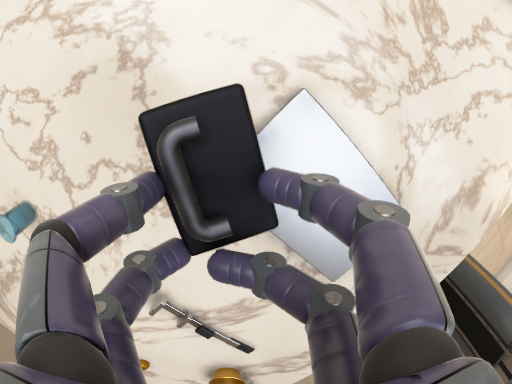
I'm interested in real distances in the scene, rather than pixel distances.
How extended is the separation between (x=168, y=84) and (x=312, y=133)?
0.524ft

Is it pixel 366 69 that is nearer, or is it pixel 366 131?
pixel 366 69

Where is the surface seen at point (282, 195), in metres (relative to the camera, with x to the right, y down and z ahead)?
(0.013, 0.002, 0.129)

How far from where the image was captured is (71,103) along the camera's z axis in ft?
0.80

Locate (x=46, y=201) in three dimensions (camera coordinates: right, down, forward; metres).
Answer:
(-0.292, 0.013, 0.286)

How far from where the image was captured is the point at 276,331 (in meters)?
0.39

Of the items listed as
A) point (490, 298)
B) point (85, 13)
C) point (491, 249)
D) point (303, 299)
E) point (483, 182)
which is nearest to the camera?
point (303, 299)

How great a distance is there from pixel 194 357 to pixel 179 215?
0.41 m

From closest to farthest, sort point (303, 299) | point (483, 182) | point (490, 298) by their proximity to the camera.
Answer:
point (303, 299)
point (483, 182)
point (490, 298)

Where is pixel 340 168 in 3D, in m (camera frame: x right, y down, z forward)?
(0.094, -0.026, 0.282)

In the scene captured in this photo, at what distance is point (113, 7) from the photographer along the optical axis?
0.21 metres

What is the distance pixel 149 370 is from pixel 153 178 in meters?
0.52

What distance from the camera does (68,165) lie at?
0.27 metres

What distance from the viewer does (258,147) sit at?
14.4 centimetres

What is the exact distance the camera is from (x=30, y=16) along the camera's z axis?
19.2 cm

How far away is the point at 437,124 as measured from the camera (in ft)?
0.92

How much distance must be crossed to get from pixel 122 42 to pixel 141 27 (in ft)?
0.09

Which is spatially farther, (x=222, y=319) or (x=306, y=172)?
(x=222, y=319)

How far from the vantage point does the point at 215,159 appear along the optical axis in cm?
14.0

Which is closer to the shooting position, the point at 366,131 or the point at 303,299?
the point at 303,299

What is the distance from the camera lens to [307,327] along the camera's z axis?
0.340 ft

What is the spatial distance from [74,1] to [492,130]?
23.67 inches

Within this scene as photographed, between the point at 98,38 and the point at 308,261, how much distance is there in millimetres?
371
